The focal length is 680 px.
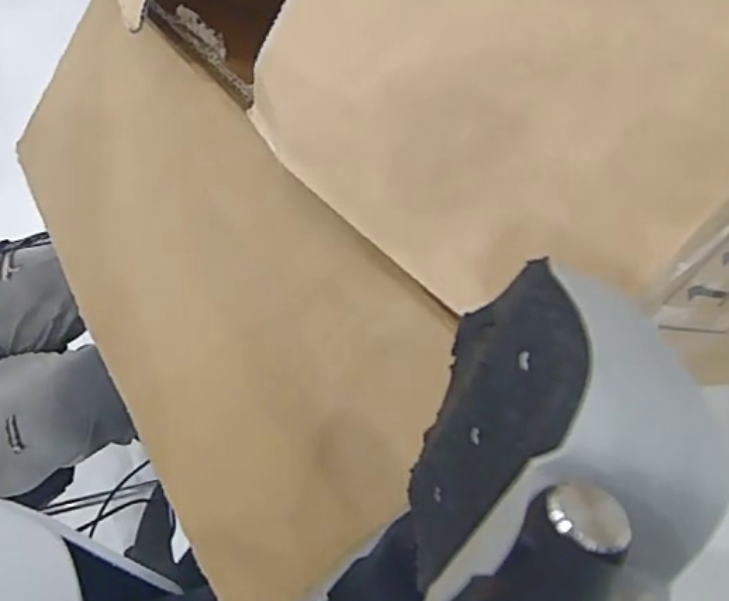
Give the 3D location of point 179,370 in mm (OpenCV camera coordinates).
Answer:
(-69, 27, 251)

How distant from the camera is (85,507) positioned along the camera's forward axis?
3.658ft

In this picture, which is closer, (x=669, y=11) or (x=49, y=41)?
(x=669, y=11)

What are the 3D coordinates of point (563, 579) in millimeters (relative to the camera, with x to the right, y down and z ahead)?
(20, 28, 78)

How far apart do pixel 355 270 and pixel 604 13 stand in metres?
0.09

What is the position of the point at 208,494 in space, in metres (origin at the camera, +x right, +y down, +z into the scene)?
(-0.053, 0.068, 0.236)

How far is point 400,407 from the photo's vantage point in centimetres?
19.4

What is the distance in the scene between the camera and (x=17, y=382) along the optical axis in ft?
2.83

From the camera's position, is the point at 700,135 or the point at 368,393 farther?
the point at 368,393

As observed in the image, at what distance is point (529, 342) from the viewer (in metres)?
0.10

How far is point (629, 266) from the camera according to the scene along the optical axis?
0.528ft

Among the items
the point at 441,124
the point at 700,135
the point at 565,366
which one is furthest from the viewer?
the point at 441,124

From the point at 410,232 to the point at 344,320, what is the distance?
3.3cm

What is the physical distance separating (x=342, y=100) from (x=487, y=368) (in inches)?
5.29

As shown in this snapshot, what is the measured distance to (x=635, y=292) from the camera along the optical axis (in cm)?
16.0

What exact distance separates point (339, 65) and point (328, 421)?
0.365 feet

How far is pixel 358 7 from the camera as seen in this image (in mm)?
212

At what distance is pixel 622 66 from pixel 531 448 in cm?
10.6

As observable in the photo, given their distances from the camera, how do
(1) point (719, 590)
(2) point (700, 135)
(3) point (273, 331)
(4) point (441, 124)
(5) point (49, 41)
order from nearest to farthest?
1. (2) point (700, 135)
2. (4) point (441, 124)
3. (3) point (273, 331)
4. (1) point (719, 590)
5. (5) point (49, 41)

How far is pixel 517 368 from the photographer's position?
0.10 metres

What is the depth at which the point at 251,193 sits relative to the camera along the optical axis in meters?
0.24

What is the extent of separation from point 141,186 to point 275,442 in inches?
5.08
